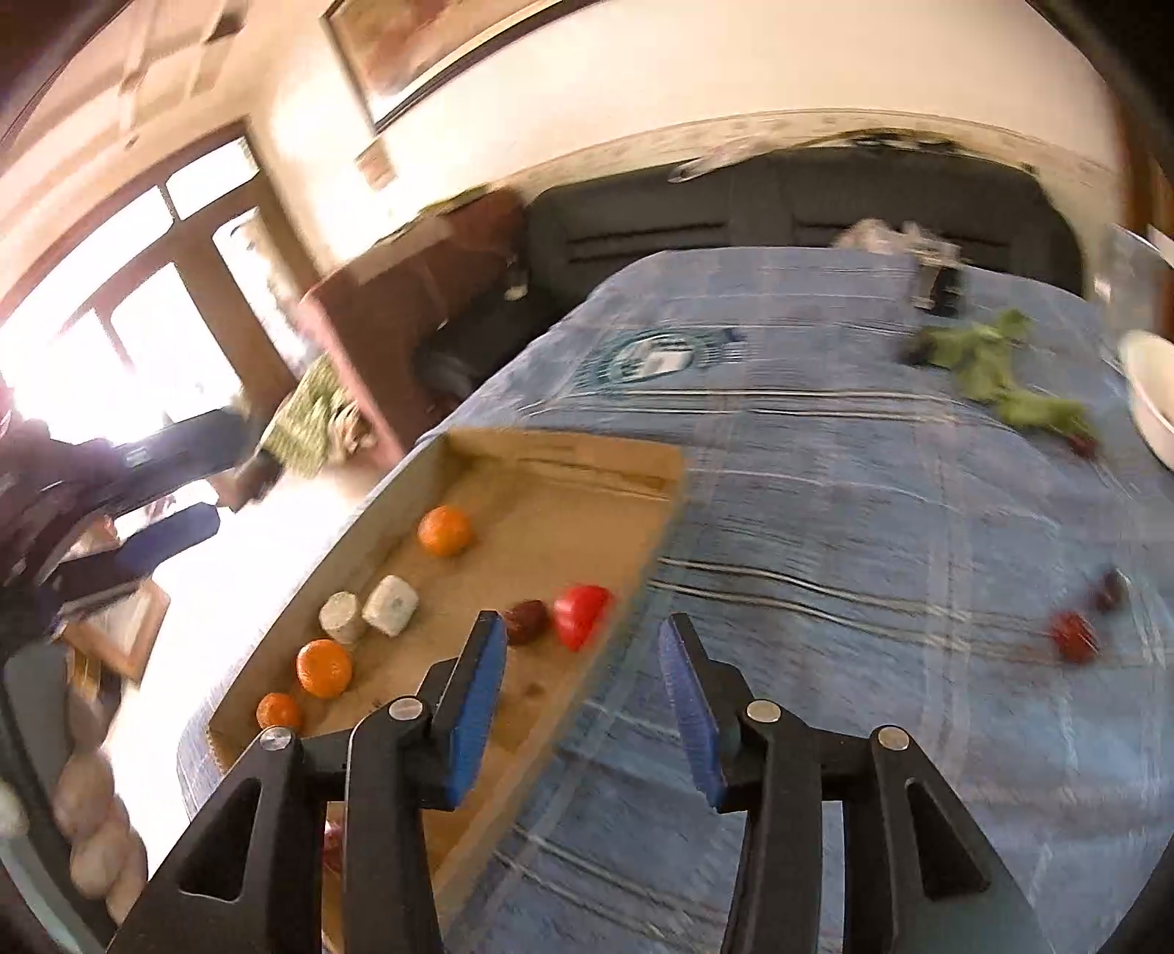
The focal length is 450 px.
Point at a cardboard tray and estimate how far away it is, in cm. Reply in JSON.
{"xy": [564, 511], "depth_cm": 27.7}
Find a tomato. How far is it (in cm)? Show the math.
Location: (580, 607)
Edge pixels: (559, 637), (594, 585)
Apparent size = √((594 - 559)² + (637 - 585)²) = 63 px
True size ≈ 2.9 cm
Depth = focal length · true size / apparent size = 450 · 2.9 / 63 = 20.7 cm
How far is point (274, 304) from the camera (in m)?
2.43
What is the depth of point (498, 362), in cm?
133.7
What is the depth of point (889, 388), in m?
0.26
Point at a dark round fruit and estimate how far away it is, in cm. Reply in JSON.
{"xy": [527, 621], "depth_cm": 21.1}
